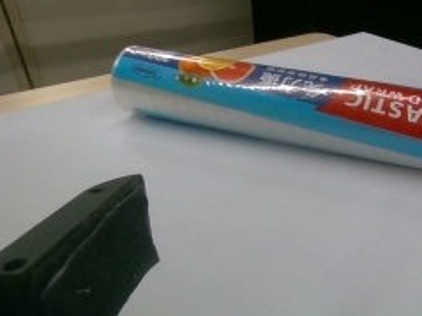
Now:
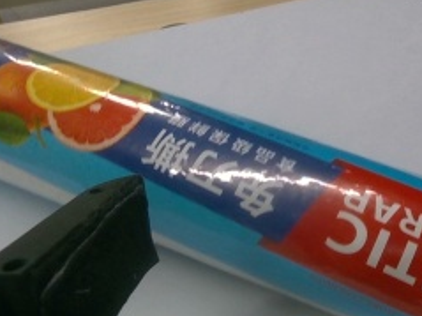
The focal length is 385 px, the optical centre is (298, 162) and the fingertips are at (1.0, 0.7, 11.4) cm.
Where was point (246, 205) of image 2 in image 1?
[308, 94]
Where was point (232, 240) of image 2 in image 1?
[303, 112]
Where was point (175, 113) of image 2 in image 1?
[268, 66]
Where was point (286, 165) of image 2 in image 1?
[323, 79]
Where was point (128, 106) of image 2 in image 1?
[246, 65]
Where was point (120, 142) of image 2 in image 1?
[247, 77]
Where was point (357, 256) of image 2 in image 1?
[358, 106]
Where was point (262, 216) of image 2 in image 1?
[315, 97]
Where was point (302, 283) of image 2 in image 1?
[335, 126]
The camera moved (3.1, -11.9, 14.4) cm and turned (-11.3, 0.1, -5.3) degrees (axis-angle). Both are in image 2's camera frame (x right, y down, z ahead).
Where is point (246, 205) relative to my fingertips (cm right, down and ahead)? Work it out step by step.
Match in image 1: (308, 94)
Lens distortion: small
With the camera's turn undone = (308, 94) rotated by (11.3, -0.1, 5.3) degrees = (318, 13)
Parallax in y = 13 - 205 = -192 px
Pixels from centre = 13 - 162 = -149 px
Depth = (focal length * move down - pixels from centre * move ahead) / parallax = (385 * (-11.9) - (-149) * 14.4) / (-192) = (-4581.5 - (-2145.6)) / (-192) = -2435.9 / (-192) = 12.7 cm
Right of the camera = (x - centre x) * depth / focal length = (246 - 298) * 12.7 / 385 = -1.7 cm
Down from the camera = (y - centre y) * depth / focal length = (205 - 162) * 12.7 / 385 = 1.4 cm
From the fingertips = (right, down, depth) - fingertips = (-1.7, 1.4, 12.7) - (1.0, 0.7, 11.4) = (-2.7, 0.7, 1.3) cm
Would closing now pinch that exact spot? maybe
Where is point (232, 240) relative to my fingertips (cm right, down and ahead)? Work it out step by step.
Match in image 1: (303, 112)
Lens distortion: small
With the camera's turn undone = (303, 112) rotated by (11.3, -0.1, 5.3) degrees = (311, 32)
Parallax in y = 32 - 240 = -208 px
Pixels from centre = 32 - 162 = -130 px
Depth = (focal length * move down - pixels from centre * move ahead) / parallax = (385 * (-11.9) - (-130) * 14.4) / (-208) = (-4581.5 - (-1872)) / (-208) = -2709.5 / (-208) = 13.0 cm
Right of the camera = (x - centre x) * depth / focal length = (232 - 298) * 13.0 / 385 = -2.2 cm
Down from the camera = (y - centre y) * depth / focal length = (240 - 162) * 13.0 / 385 = 2.6 cm
From the fingertips = (right, down, depth) - fingertips = (-2.2, 2.6, 13.0) - (1.0, 0.7, 11.4) = (-3.2, 1.9, 1.6) cm
Would closing now pinch that exact spot? no
